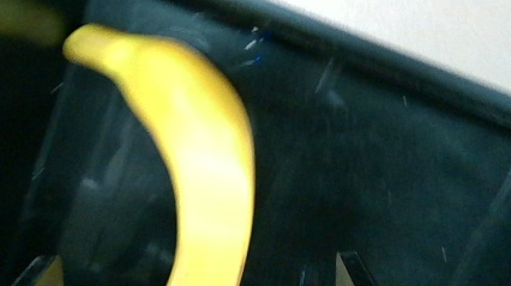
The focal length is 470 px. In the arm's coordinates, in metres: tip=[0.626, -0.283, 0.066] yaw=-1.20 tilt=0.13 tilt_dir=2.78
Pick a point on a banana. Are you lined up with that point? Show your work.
Banana: pixel (194, 116)
Where the gripper would land: (214, 220)
Gap right in the image ≈ -0.007 m
Gap up in the image ≈ 0.045 m
Image right, in the arm's axes = (cos(yaw), sin(yaw)) = (cos(-1.20), sin(-1.20)) = (0.362, -0.932)
Image up, in the arm's axes = (-sin(yaw), cos(yaw)) = (0.932, 0.362)
Move = gap right × image right + gap up × image up = -0.007 × (0.362, -0.932) + 0.045 × (0.932, 0.362) = (0.039, 0.023) m
New position = tip + move = (0.626, -0.283) + (0.039, 0.023) = (0.665, -0.260) m
Distance to move = √(0.039² + 0.023²) = 0.045 m
Lined up (within 0.02 m)? 0.045 ≥ 0.02, so no
